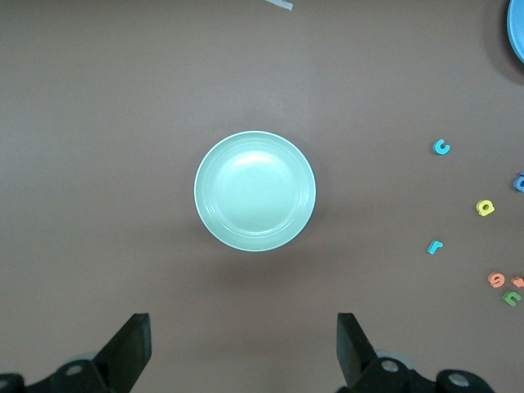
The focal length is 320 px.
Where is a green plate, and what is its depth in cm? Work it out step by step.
Position in the image: (255, 191)
Opposite edges: (194, 191), (315, 191)
Size in pixels = 315 − 194 = 121 px
Real size ≈ 19.7 cm
Distance = focal length × real size ÷ size in pixels = 320 × 19.7 ÷ 121 = 52.1 cm
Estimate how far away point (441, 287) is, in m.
0.57
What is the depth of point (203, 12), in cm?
50.1
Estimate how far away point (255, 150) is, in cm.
52.1
